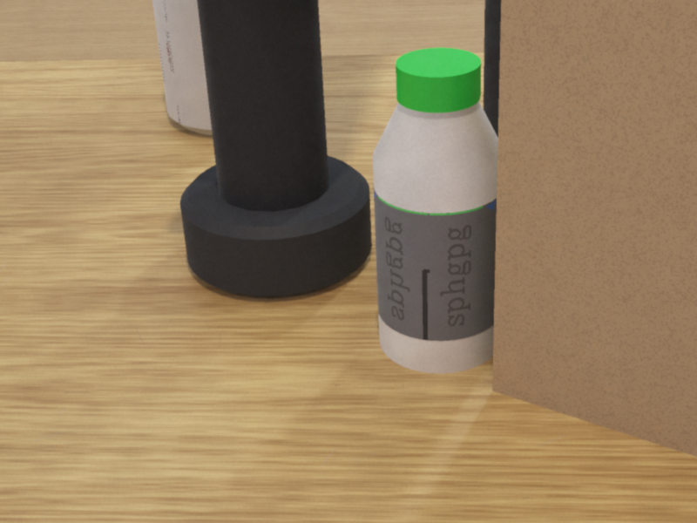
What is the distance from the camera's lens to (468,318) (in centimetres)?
42.2

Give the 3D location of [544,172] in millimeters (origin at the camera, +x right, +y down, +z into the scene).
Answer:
(64, -29, 366)

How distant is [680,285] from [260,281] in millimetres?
186

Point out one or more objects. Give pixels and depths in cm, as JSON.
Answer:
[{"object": "bottle", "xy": [436, 215], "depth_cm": 39.8}]

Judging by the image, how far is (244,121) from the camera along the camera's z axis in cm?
46.1

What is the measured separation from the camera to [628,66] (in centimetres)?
33.4

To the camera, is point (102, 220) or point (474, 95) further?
point (102, 220)

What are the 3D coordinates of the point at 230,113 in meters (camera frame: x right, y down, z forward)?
(-0.048, -0.061, 0.463)

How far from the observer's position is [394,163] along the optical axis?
1.308ft

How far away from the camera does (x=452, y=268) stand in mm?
409

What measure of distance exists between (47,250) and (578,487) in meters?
0.282

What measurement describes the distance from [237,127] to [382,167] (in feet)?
0.283

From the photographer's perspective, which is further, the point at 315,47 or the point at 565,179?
the point at 315,47

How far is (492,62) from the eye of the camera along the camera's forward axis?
518mm

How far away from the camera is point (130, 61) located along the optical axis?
759 mm

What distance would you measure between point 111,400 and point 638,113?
220 millimetres

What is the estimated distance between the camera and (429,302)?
16.41 inches

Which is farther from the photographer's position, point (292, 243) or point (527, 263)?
point (292, 243)
